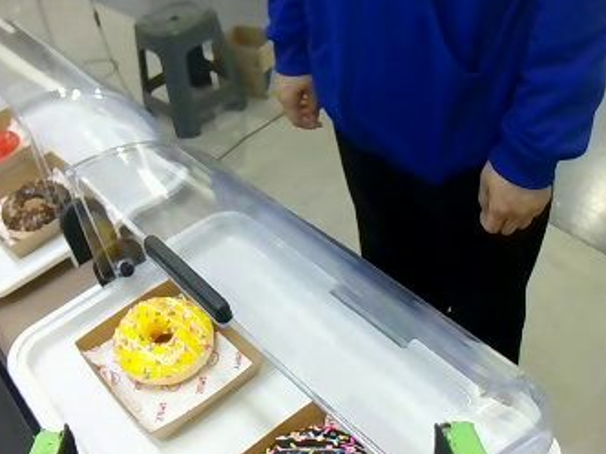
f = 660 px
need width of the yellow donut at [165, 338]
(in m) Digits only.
0.095

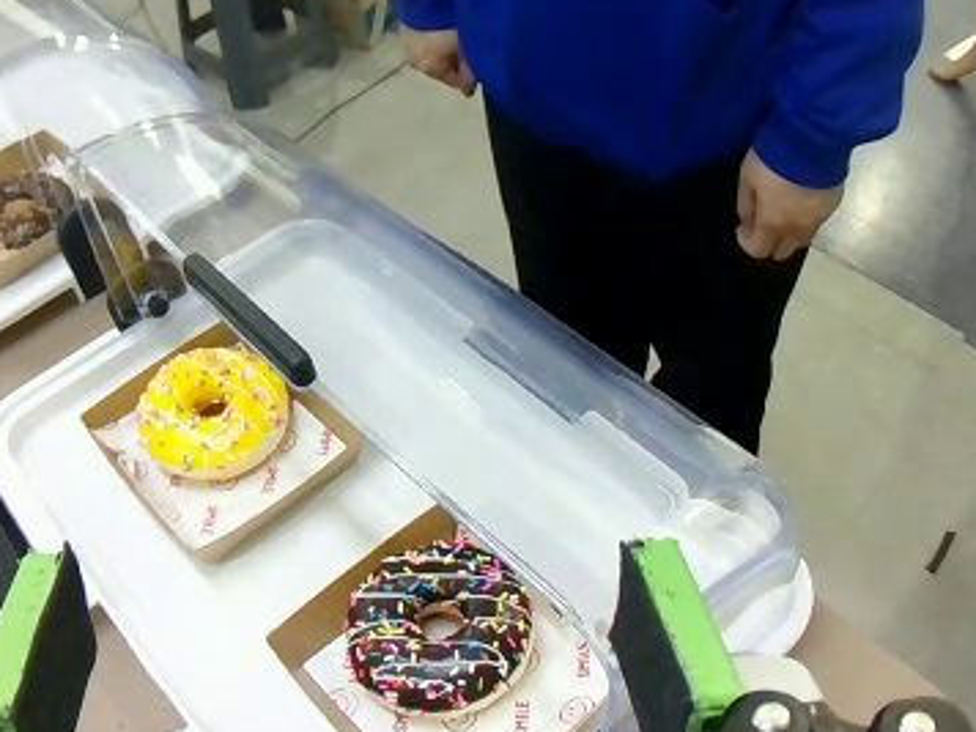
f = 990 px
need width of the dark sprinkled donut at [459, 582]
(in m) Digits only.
0.091

